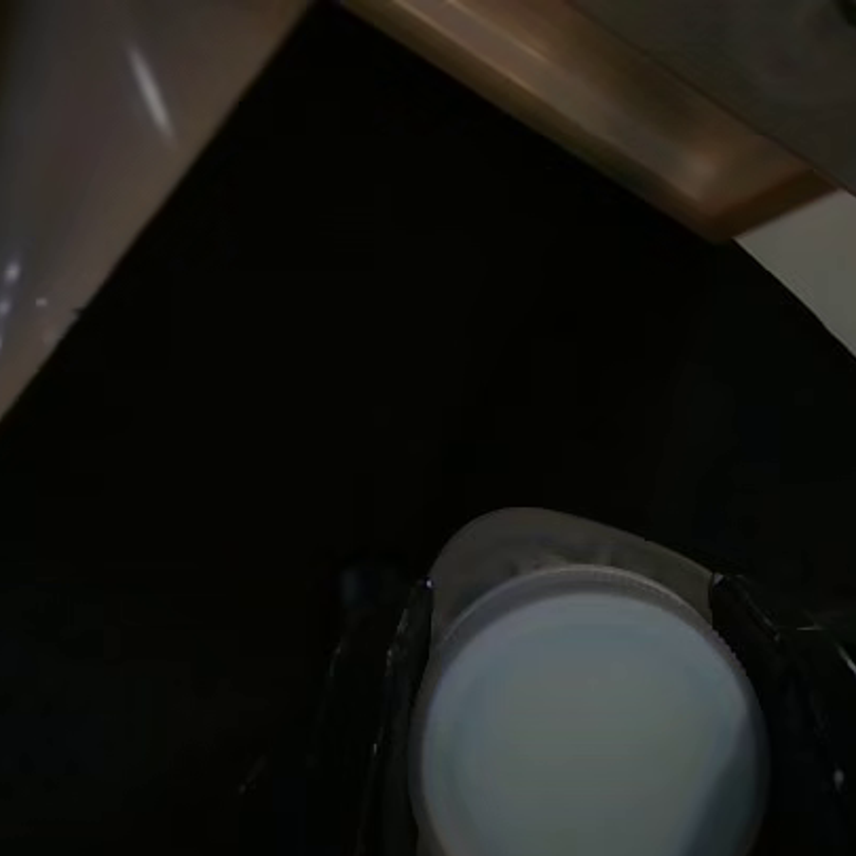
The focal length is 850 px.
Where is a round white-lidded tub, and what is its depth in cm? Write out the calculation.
Position in the image: (590, 759)
Edge pixels: (413, 754), (764, 754)
Apparent size = 764 - 413 = 351 px
Physical size: about 3.4 cm
Depth = focal length * physical size / apparent size = 850 * 3.4 / 351 = 8.2 cm
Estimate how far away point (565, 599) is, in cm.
8.3
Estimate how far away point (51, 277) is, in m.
0.521
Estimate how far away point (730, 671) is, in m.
0.082
